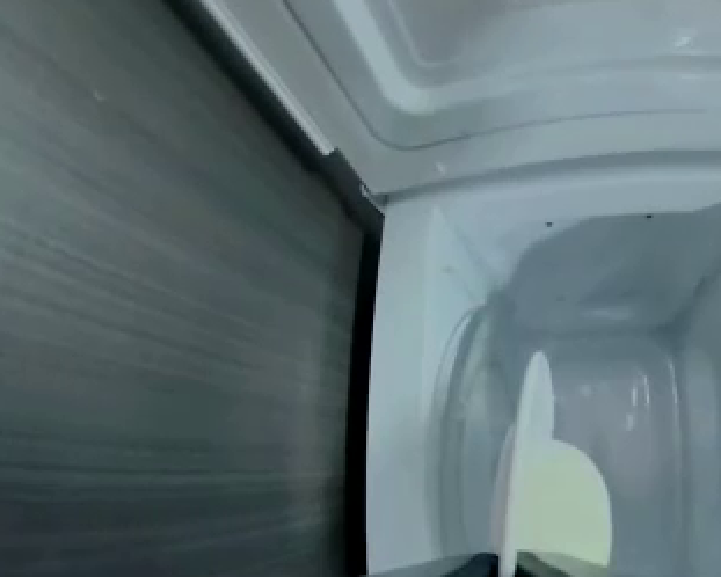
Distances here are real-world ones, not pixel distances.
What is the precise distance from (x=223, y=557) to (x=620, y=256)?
27.6 centimetres

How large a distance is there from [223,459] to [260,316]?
5.7cm

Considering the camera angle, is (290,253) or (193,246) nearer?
(193,246)

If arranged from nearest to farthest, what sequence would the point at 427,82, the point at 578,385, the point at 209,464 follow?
the point at 209,464
the point at 427,82
the point at 578,385

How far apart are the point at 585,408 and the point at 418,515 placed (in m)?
0.278

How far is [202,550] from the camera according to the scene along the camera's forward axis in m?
0.104

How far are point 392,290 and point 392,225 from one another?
0.039 m

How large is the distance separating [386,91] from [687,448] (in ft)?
1.248

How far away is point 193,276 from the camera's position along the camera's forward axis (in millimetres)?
131

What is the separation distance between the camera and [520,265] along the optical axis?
0.770 ft

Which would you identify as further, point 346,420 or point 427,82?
point 346,420

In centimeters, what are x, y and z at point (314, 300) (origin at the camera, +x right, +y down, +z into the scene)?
(-2.2, 0.5, 17.9)

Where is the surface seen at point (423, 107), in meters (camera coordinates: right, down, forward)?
(0.022, -0.079, 0.154)

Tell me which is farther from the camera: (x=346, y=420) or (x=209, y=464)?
(x=346, y=420)

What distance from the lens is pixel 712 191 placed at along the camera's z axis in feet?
0.387

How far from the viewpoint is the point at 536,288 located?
0.881 ft

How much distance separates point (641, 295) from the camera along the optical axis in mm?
247

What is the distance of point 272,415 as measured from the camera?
14.4 cm

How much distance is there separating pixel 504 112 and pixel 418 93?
37 millimetres

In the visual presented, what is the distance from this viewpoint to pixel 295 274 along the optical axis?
172 millimetres

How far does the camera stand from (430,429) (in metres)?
0.149

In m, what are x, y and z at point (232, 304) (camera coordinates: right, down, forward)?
(-0.048, 0.005, 0.142)

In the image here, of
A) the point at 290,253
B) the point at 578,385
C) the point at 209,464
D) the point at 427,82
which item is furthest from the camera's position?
the point at 578,385
